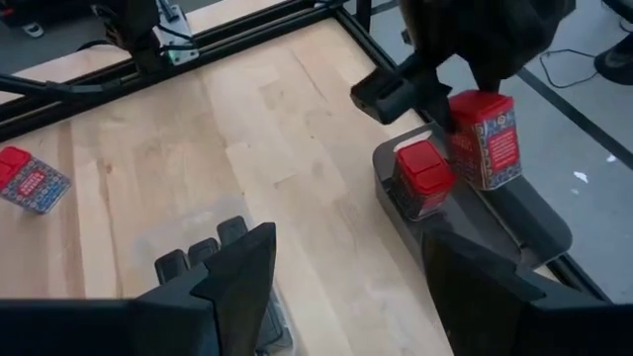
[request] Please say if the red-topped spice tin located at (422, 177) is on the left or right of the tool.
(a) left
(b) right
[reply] b
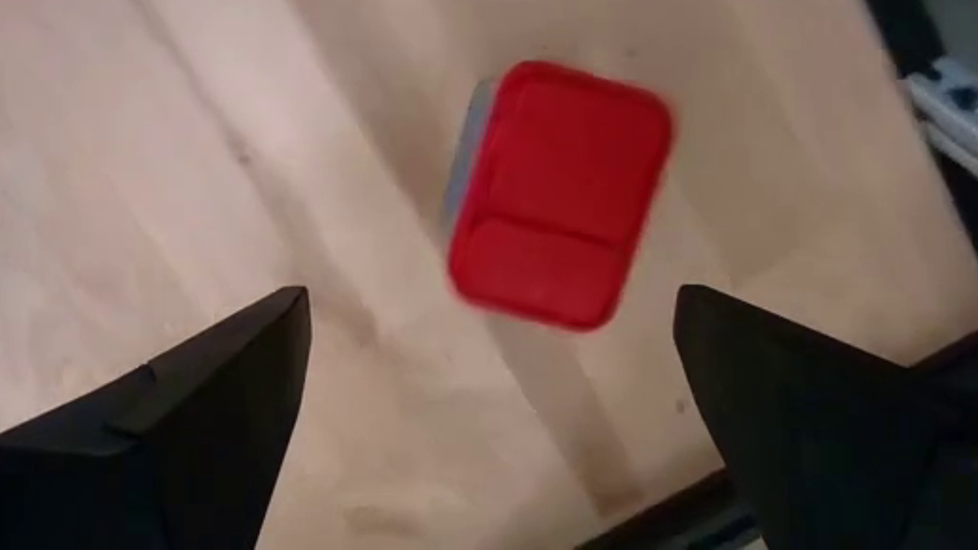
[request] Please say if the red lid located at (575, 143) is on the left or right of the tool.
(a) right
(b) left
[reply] a
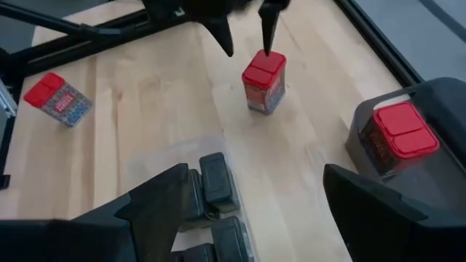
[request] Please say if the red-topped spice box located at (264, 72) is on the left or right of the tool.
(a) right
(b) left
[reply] a
